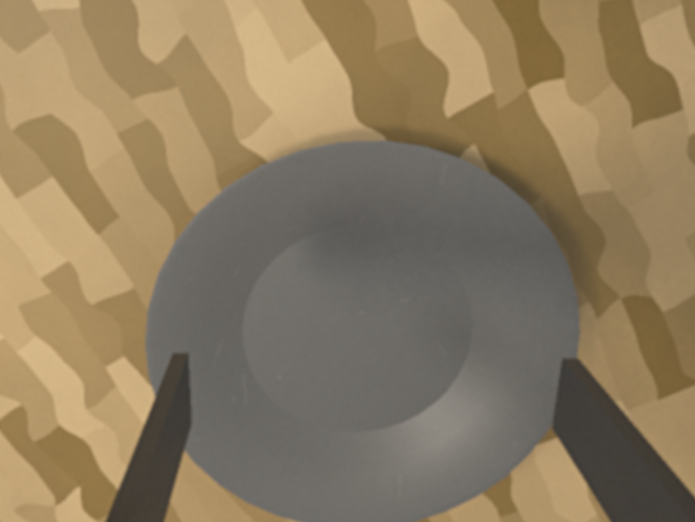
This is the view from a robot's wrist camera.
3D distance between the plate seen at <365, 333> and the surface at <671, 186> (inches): 5.5
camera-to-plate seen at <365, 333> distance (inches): 10.9
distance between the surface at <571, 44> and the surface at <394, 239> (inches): 4.0
